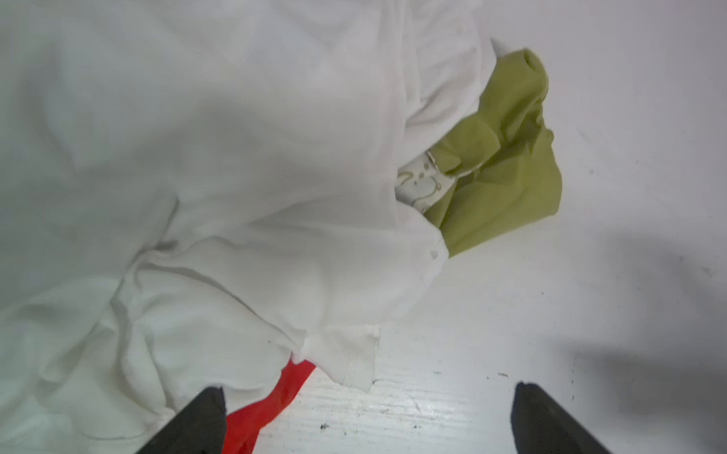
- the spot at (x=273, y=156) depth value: 6.0 inches
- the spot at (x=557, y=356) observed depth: 10.8 inches
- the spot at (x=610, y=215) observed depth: 11.4 inches
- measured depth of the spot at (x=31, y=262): 5.1 inches
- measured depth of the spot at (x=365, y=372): 8.9 inches
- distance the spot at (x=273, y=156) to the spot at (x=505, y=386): 9.4 inches
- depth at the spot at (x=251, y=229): 6.5 inches
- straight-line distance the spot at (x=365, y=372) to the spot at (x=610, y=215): 9.8 inches
